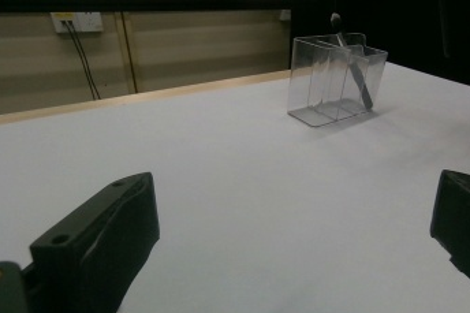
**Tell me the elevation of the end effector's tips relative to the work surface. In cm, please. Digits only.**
10.0

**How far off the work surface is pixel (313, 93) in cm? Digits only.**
4.3

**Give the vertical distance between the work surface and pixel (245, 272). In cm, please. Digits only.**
0.0

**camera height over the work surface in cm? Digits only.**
16.8

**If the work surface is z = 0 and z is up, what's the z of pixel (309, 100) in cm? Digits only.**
3.3

